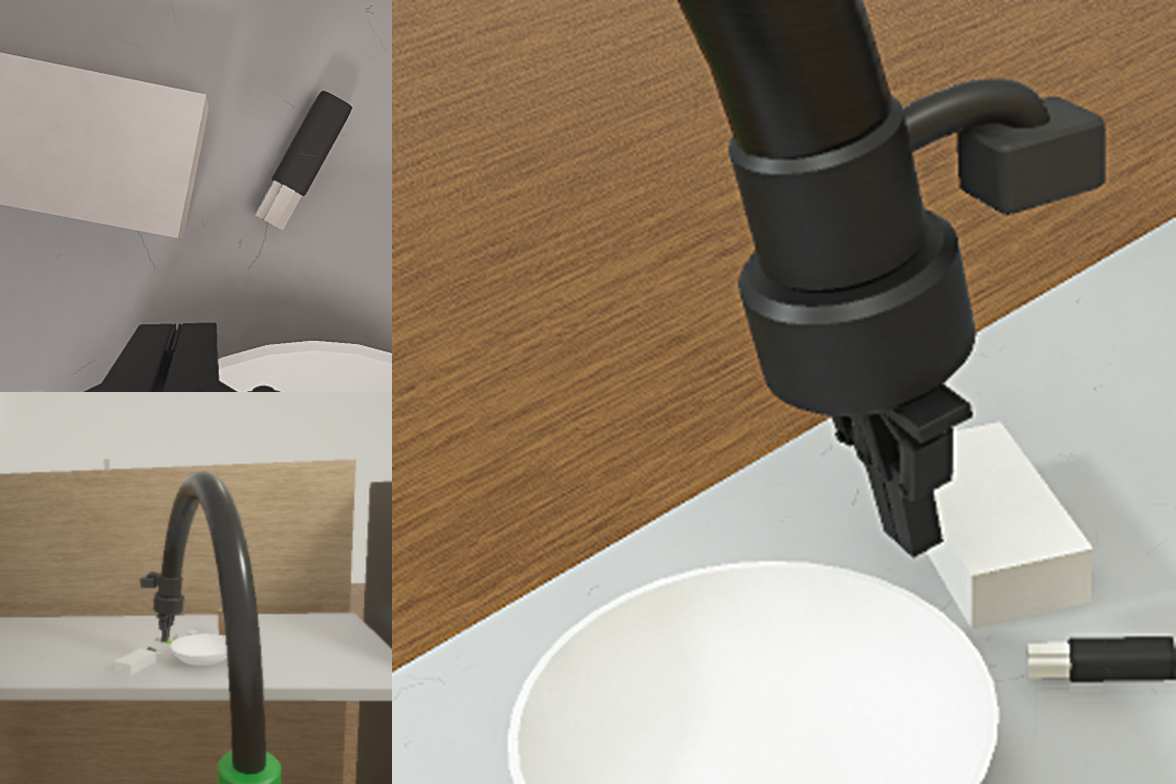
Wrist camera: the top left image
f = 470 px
### I want to know how far the block near [55, 138] is from the camera. Reply in plain English.
The camera sees the block near [55, 138] at a depth of 155 millimetres.

### I want to know how far the plug near [304, 159] is from the camera. Reply in plain English.
The camera sees the plug near [304, 159] at a depth of 172 millimetres.

### Sideways move to line up with the block near [55, 138], please. Reply in plain English.
Seen from the wrist camera, the block near [55, 138] is offset from the fingertips by 44 millimetres left.

### From the wrist camera, does the plug near [304, 159] show up left or right of the gripper? Reply in plain English.
To line up with the plug near [304, 159], the gripper must shift right.

